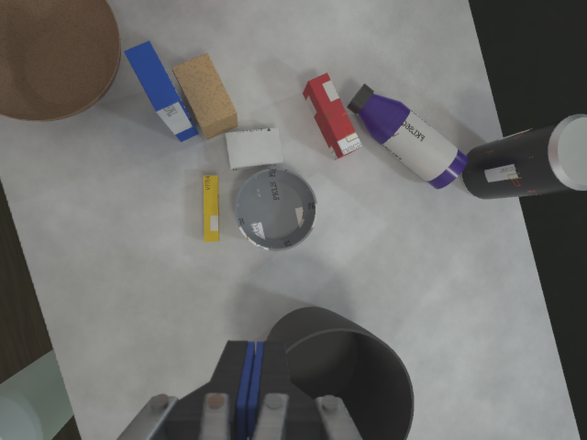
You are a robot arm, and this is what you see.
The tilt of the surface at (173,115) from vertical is 0 deg.
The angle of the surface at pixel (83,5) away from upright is 33 deg.
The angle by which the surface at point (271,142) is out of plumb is 90 deg.
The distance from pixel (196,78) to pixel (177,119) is 0.050 metres.
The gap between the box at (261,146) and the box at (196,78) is 0.004 metres.
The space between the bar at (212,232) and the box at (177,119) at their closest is 0.044 metres.
